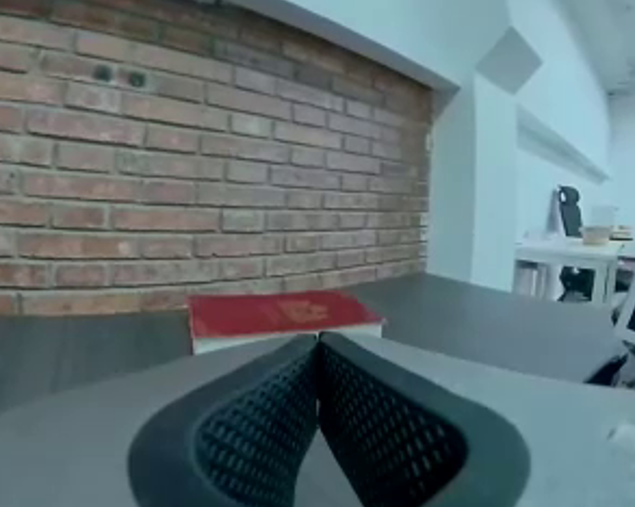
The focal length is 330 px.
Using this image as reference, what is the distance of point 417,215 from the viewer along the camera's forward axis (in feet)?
3.99

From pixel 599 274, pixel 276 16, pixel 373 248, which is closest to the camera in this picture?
pixel 276 16

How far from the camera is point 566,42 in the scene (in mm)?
2166

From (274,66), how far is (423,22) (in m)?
0.57

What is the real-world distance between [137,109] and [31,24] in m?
0.29

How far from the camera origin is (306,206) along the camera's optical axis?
90.3cm

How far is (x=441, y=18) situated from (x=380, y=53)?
37.0 centimetres

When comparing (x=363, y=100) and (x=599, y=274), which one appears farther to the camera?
(x=599, y=274)

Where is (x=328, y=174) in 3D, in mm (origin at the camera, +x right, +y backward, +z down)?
(31, -930, -228)

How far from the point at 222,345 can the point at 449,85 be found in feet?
3.79

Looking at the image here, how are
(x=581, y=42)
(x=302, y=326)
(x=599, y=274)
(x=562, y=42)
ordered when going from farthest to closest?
(x=581, y=42), (x=562, y=42), (x=599, y=274), (x=302, y=326)

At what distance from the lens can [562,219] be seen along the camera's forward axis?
2.22m

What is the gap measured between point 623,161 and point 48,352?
21.742ft

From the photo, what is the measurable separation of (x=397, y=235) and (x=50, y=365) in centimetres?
103.8

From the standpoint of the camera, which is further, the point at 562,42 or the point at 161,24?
the point at 562,42

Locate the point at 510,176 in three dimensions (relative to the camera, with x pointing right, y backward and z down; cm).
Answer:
(83.7, -126.6, -29.9)

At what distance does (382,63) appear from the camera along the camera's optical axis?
917 millimetres

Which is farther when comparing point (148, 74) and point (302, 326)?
point (148, 74)

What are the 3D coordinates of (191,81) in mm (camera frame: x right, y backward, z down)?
(-293, -646, -381)

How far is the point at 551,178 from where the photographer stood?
2.31m

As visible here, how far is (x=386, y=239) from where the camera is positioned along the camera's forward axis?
112.9 centimetres

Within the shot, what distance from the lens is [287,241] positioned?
0.89 meters

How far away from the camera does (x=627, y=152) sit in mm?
3963
